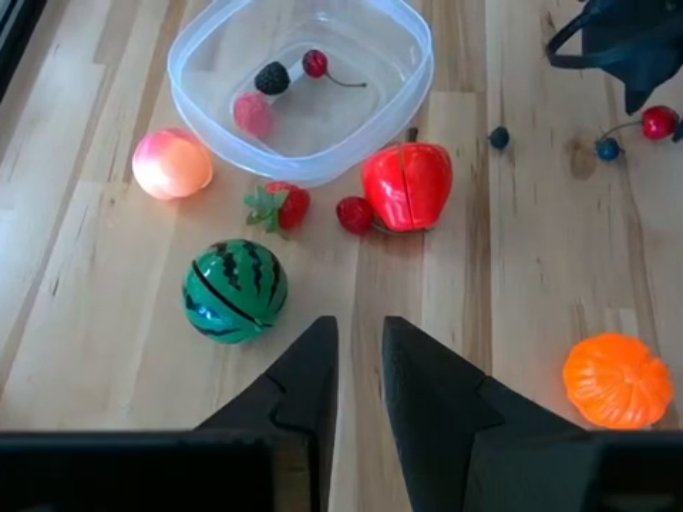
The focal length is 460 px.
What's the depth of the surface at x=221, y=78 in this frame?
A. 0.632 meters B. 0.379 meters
B.
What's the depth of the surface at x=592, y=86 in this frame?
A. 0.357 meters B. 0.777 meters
A.
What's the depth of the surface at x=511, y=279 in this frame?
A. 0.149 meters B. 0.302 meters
B.
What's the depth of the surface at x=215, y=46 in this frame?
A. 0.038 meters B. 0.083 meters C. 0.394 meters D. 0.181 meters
C.
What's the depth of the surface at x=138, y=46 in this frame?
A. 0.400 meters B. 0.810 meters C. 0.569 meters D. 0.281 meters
A.
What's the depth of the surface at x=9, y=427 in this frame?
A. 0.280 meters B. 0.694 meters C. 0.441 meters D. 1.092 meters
A.
